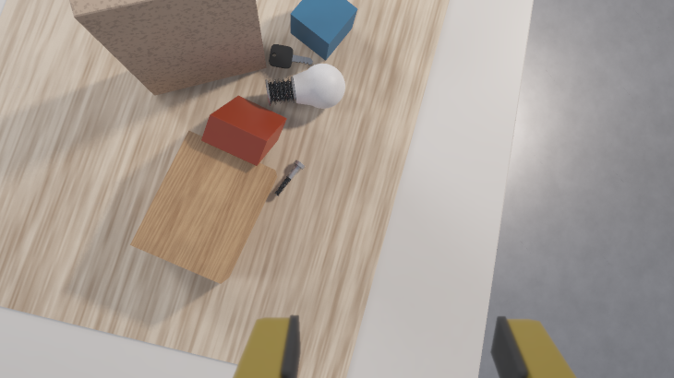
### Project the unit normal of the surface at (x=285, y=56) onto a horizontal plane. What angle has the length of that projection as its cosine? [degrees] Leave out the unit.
90

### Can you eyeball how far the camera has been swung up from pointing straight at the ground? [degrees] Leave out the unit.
7

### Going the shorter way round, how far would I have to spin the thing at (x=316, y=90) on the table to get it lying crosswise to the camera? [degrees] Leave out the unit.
9

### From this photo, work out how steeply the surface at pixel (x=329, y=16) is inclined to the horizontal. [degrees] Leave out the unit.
0

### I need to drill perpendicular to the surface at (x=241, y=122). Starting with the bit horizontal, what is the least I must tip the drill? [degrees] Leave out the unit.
32

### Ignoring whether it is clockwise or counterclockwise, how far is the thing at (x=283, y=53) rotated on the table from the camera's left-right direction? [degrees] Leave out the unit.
8

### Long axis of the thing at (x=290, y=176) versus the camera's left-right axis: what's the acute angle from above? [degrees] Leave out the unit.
53

